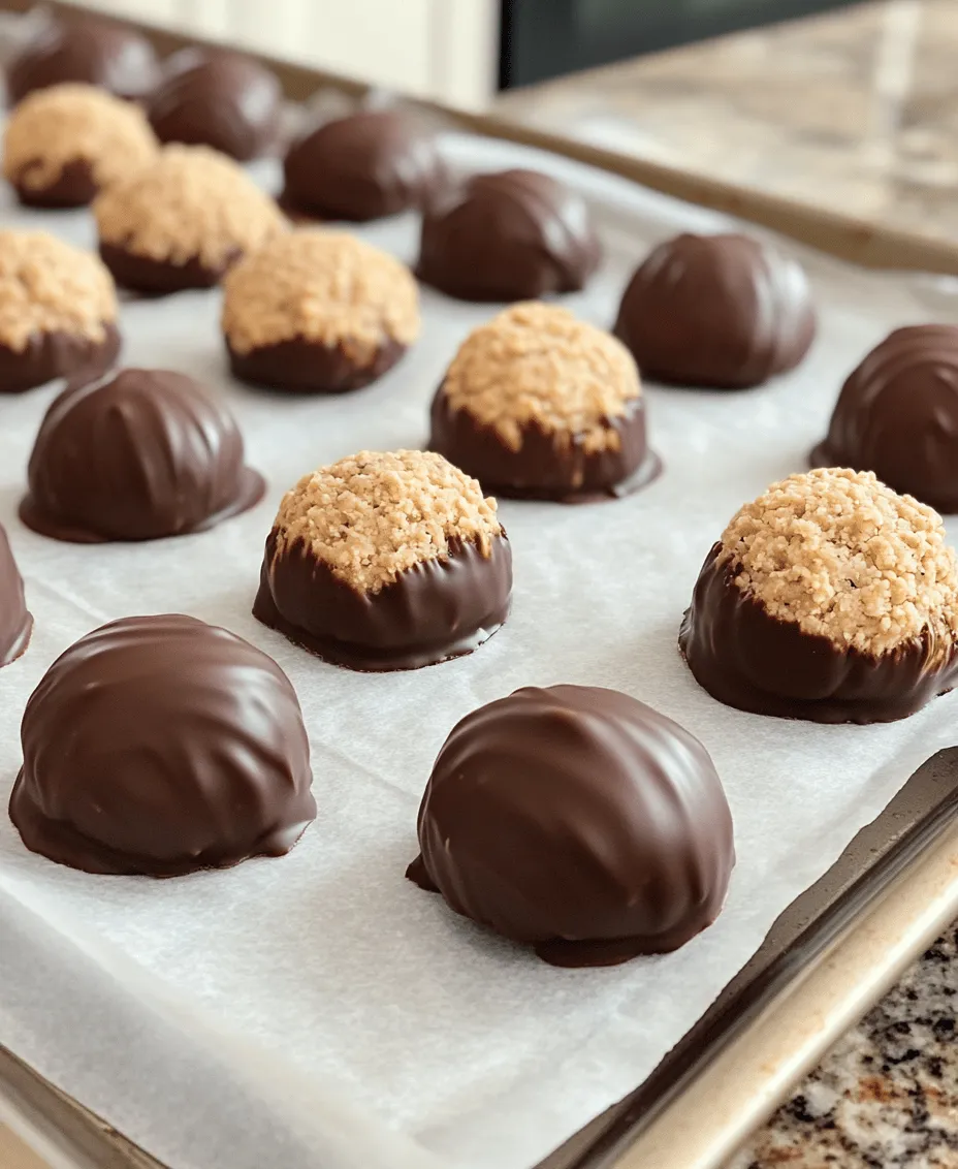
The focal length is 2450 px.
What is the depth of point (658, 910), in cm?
31.5
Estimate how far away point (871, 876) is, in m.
0.336
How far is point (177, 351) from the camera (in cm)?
48.4
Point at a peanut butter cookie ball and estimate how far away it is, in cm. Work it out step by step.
Location: (386, 563)
Opposite edges: (262, 572), (509, 556)
Span in pixels = sqrt((509 - 262)^2 + (572 - 556)^2) = 248 px
Physical span: about 3.8 cm
Depth = focal length * physical span / span in pixels = 2450 * 3.8 / 248 = 37.5 cm
